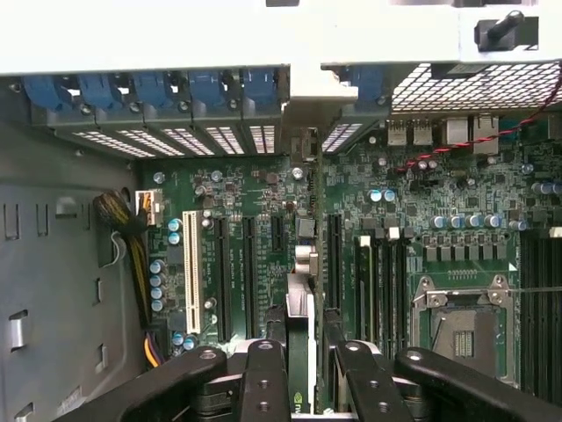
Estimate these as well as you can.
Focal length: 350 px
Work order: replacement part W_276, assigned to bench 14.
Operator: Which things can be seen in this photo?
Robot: A green circuit board, expansion and memory slots, blue clips, cables, a metal case and a black gripper.
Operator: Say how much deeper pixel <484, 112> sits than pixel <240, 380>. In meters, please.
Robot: approximately 0.122 meters
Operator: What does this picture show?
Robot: It shows the inside of an open computer case with a green circuit board, seen from above a black robotic gripper.
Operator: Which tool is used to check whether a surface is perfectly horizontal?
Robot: A spirit level
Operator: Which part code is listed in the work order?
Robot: W_276
